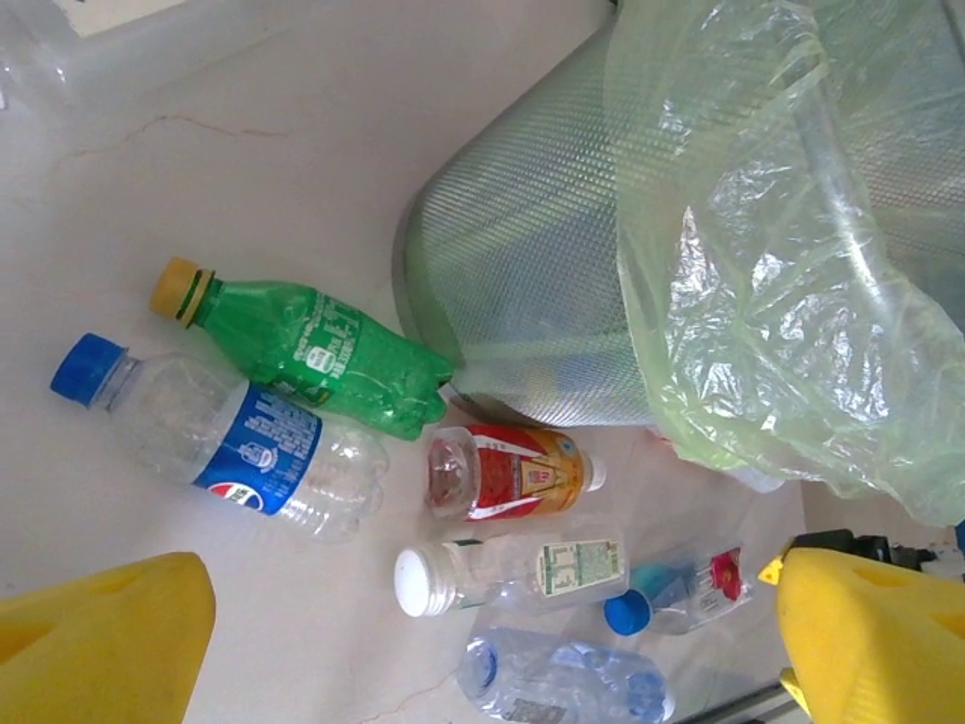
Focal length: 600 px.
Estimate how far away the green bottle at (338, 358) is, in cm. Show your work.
Physical span: about 16.0 cm
Edges: (158, 281), (445, 404)
Apparent span = sqrt((445 - 158)^2 + (404 - 281)^2) = 312 px
Distance from the camera = focal length * physical span / apparent span = 600 * 16.0 / 312 = 30.8 cm
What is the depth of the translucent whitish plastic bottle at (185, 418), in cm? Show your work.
Physical span: about 15.5 cm
Edges: (59, 368), (381, 497)
Apparent span = sqrt((381 - 59)^2 + (497 - 368)^2) = 347 px
Distance from the camera = focal length * physical span / apparent span = 600 * 15.5 / 347 = 26.8 cm
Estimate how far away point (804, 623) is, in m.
0.086
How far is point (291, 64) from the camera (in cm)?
38.1
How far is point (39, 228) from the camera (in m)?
0.282
